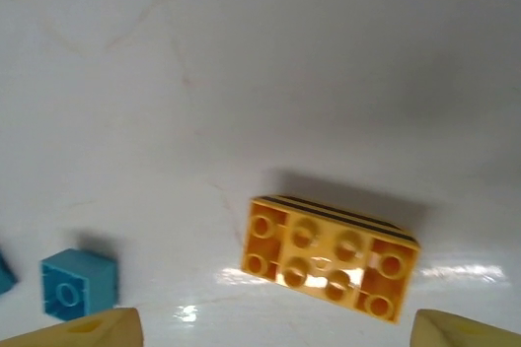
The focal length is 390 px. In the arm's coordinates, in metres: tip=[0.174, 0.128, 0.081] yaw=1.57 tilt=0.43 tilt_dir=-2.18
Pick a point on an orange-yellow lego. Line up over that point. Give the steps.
Orange-yellow lego: at (340, 256)
Where the gripper would land: (326, 253)
Gap right in the picture ≈ 0.005 m
Gap up in the picture ≈ 0.000 m
Picture right, in the arm's axes = (cos(yaw), sin(yaw)) = (cos(1.57), sin(1.57)) = (0.001, 1.000)
Picture up, in the arm's axes = (-sin(yaw), cos(yaw)) = (-1.000, 0.001)
Move = gap right · picture right + gap up · picture up = 0.005 · (0.001, 1.000) + 0.000 · (-1.000, 0.001) = (0.000, 0.005) m
Target = tip + move = (0.174, 0.128) + (0.000, 0.005) = (0.174, 0.133) m
Distance to move = √(0.000² + 0.005²) = 0.005 m
Lined up already (within 0.02 m)? 0.005 < 0.02, so yes
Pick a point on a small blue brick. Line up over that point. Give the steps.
Small blue brick: at (80, 279)
Where the gripper would land: (326, 253)
Gap right in the picture ≈ -0.127 m
Gap up in the picture ≈ -0.034 m
Picture right, in the arm's axes = (cos(yaw), sin(yaw)) = (cos(1.57), sin(1.57)) = (0.001, 1.000)
Picture up, in the arm's axes = (-sin(yaw), cos(yaw)) = (-1.000, 0.001)
Move = gap right · picture right + gap up · picture up = -0.127 · (0.001, 1.000) + (-0.034) · (-1.000, 0.001) = (0.034, -0.127) m
Target = tip + move = (0.174, 0.128) + (0.034, -0.127) = (0.208, 0.001) m
Distance to move = √(0.034² + (-0.127)²) = 0.131 m
Lined up already (within 0.02 m)? 0.131 ≥ 0.02, so no
